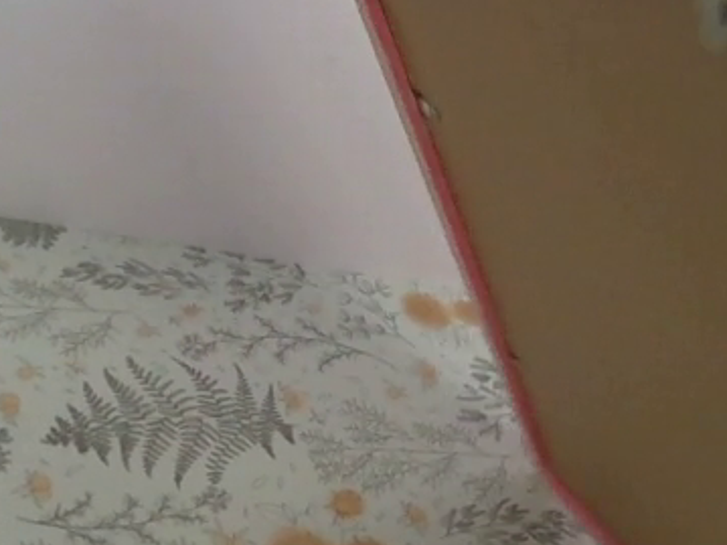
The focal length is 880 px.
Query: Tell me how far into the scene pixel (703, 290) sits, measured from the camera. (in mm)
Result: I'd say 276 millimetres.
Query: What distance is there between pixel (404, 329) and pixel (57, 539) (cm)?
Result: ~31.7 centimetres
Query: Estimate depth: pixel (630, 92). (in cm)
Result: I'd estimate 24.9 centimetres.
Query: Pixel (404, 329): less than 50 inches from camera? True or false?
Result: True.
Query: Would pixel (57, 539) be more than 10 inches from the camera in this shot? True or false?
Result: True.
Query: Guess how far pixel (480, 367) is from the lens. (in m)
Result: Approximately 0.667 metres.
